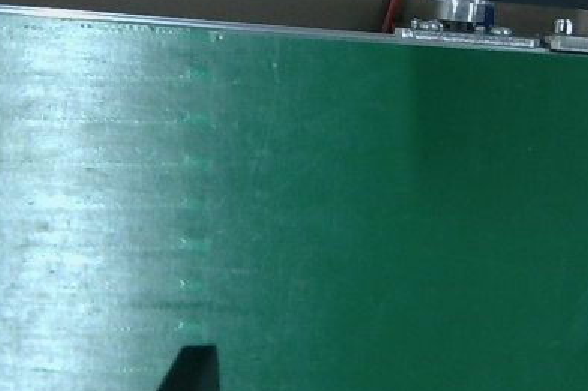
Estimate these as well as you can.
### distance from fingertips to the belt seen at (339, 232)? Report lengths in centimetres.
~8.6 cm

